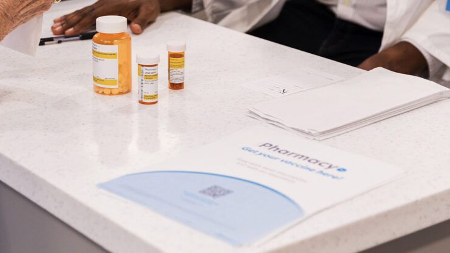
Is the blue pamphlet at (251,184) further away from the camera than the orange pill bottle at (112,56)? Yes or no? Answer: No.
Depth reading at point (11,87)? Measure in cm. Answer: 158 cm.
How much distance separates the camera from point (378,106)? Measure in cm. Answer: 148 cm.
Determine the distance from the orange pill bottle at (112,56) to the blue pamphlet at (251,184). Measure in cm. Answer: 30 cm.
